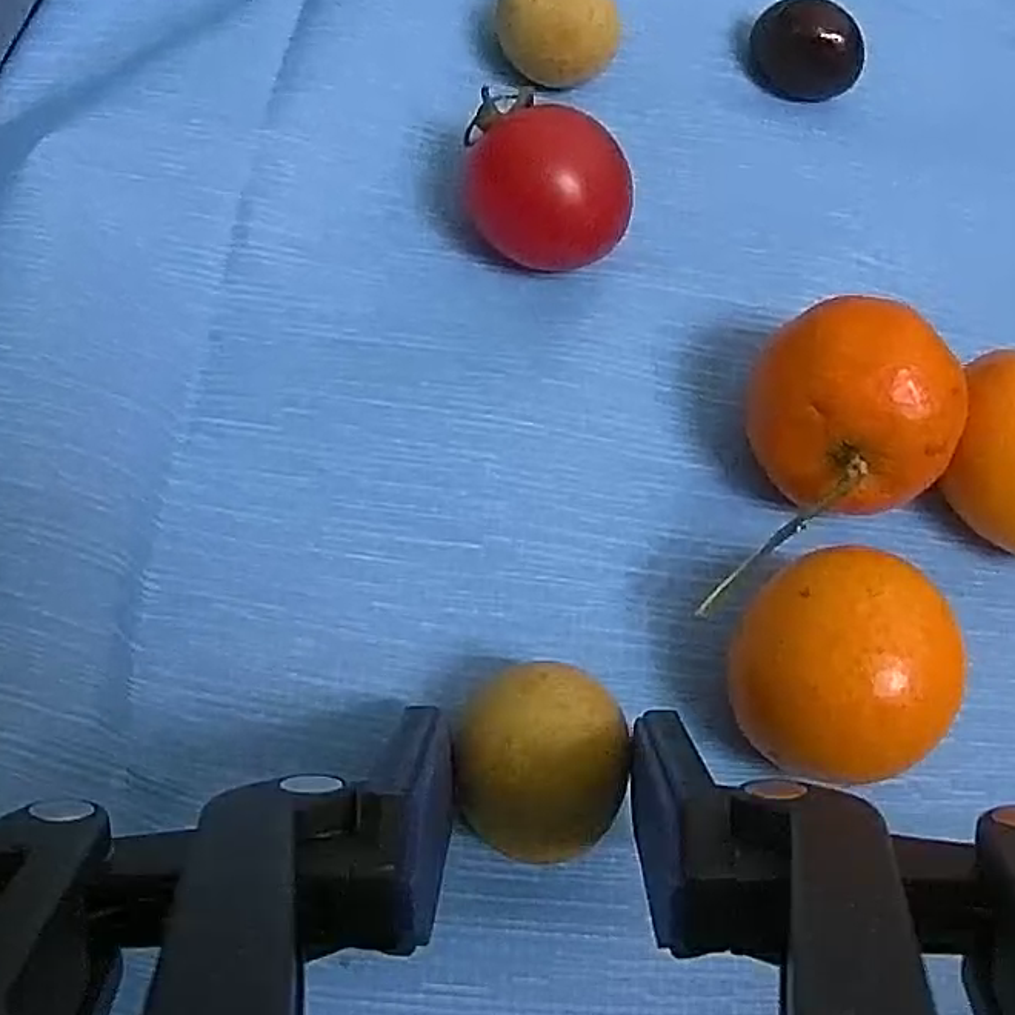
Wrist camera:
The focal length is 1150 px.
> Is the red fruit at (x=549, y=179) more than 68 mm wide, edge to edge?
Nope
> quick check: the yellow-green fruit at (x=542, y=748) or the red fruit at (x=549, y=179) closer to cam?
The yellow-green fruit
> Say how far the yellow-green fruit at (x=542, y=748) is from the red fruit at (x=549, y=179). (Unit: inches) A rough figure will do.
4 in
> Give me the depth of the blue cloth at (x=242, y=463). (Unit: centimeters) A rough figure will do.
19 cm
